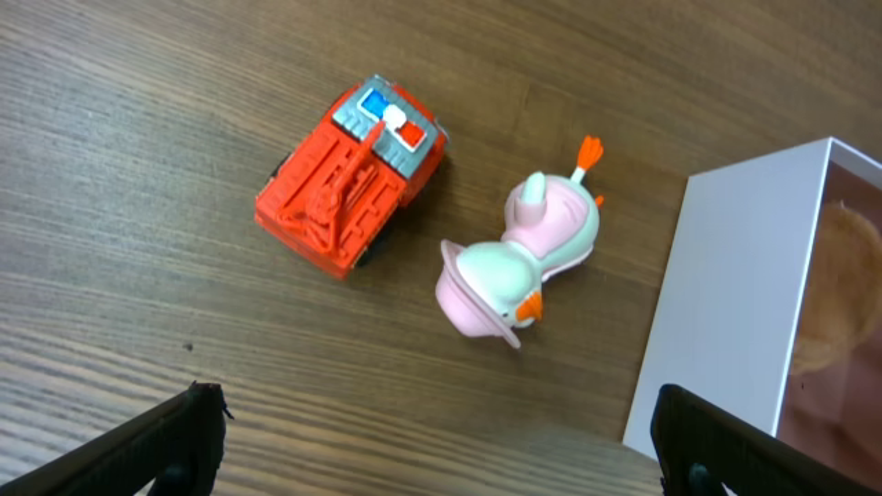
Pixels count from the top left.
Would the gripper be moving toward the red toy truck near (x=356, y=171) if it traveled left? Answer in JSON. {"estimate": true}
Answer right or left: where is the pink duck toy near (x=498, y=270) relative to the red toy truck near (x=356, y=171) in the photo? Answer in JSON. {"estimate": "right"}
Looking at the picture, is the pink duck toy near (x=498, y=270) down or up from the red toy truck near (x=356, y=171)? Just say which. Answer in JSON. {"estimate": "down"}
